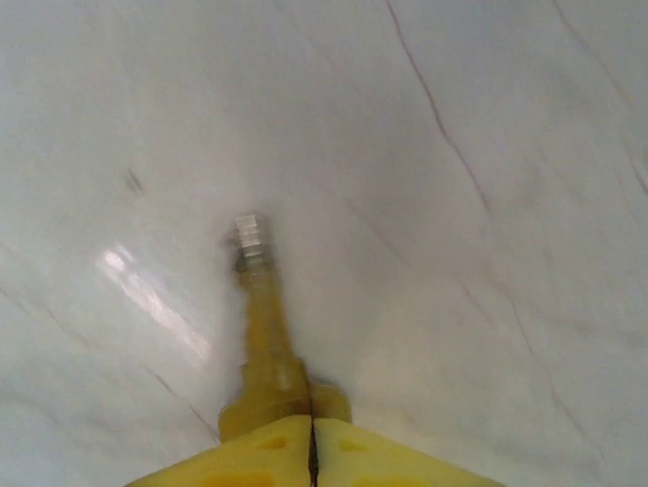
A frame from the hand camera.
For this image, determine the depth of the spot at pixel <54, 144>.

Roughly 8.5 centimeters.

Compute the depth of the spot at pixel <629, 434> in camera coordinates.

Roughly 9.2 centimeters.

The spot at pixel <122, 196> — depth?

Roughly 8.6 centimeters.

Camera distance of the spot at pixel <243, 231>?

Roughly 8.7 centimeters.

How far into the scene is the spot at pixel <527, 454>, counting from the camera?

Roughly 9.4 centimeters.

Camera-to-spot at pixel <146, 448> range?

Roughly 9.6 centimeters.

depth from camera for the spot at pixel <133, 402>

Roughly 9.4 centimeters.

